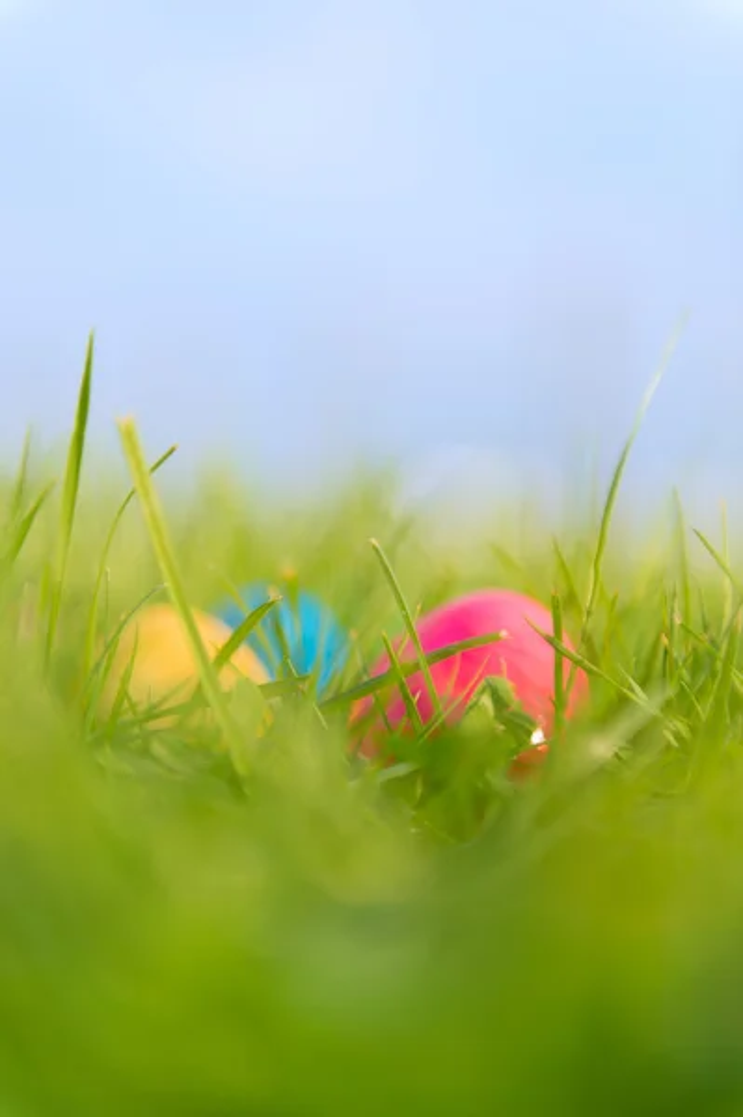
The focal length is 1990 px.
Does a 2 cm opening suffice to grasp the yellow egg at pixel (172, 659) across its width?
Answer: No
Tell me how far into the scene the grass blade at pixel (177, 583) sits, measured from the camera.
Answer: 42 cm
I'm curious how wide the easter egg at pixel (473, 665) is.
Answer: 5 cm
